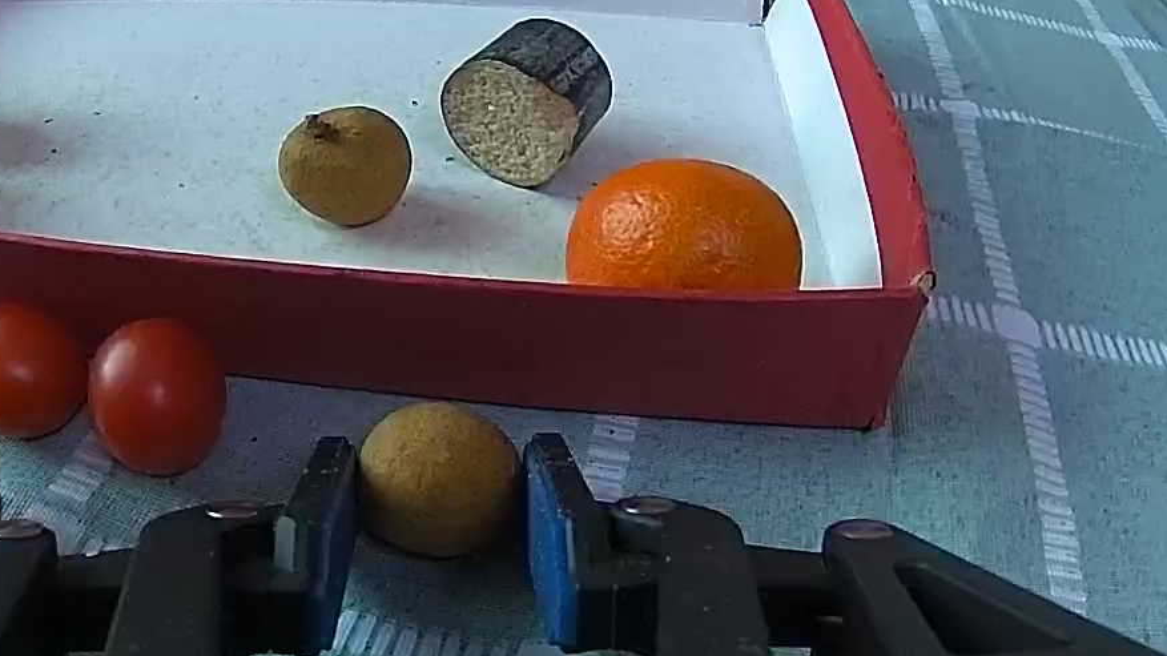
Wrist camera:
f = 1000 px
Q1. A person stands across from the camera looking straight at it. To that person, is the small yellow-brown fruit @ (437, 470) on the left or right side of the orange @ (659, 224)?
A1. right

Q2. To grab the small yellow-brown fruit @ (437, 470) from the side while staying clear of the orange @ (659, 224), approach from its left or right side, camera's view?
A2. left

